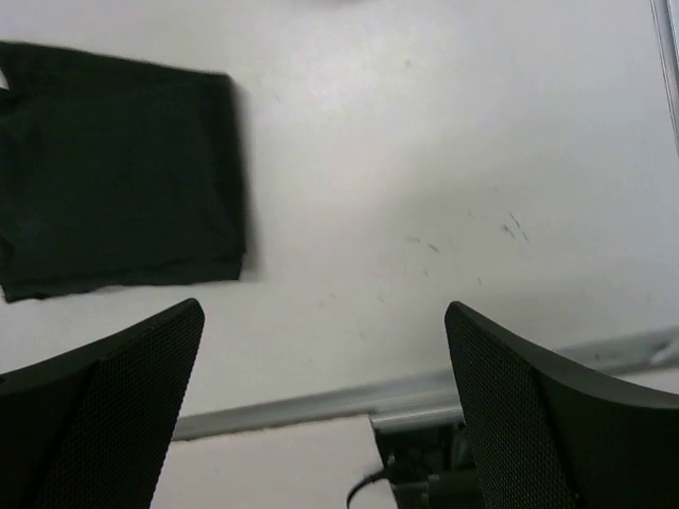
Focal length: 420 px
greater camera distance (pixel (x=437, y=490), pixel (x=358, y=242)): pixel (x=358, y=242)
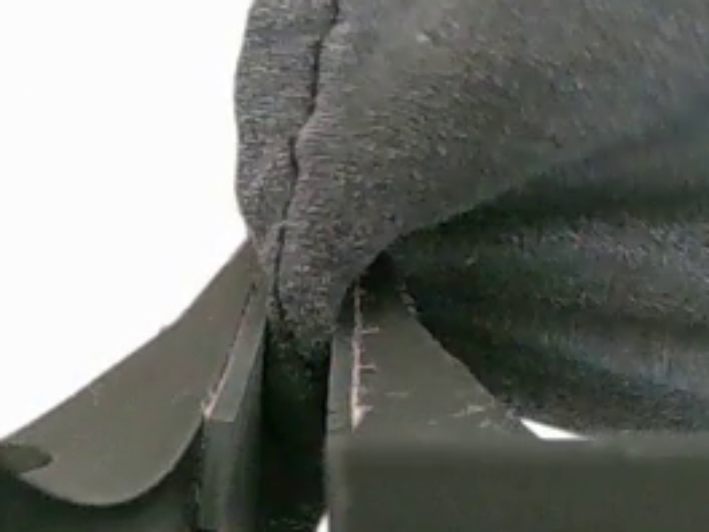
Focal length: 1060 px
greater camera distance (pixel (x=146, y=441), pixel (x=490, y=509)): pixel (x=146, y=441)
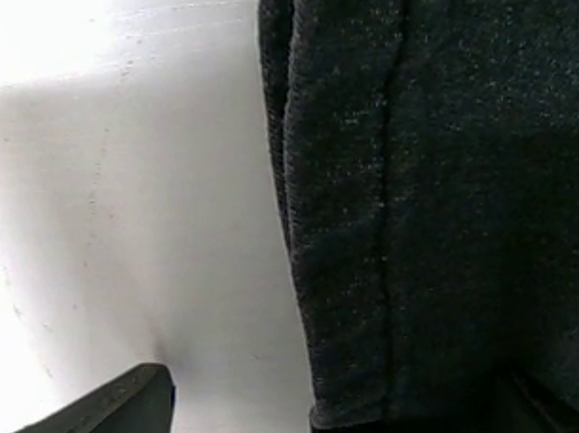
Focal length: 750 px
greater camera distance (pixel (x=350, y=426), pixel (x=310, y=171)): pixel (x=350, y=426)
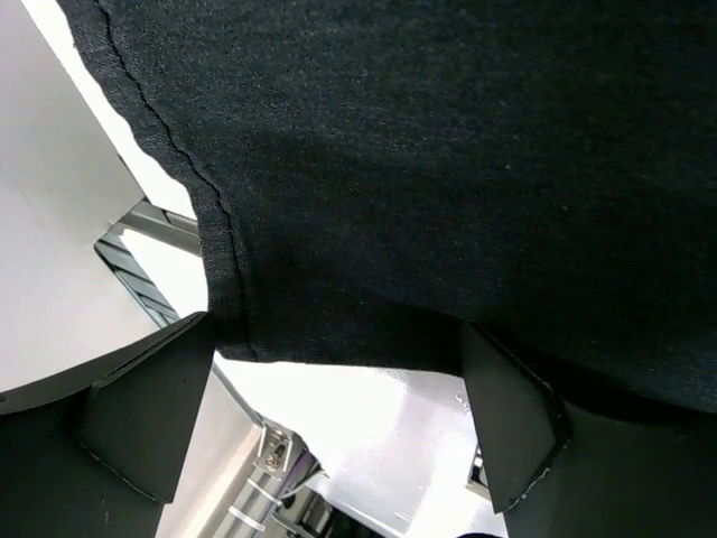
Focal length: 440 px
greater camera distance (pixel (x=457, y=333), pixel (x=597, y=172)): pixel (x=457, y=333)
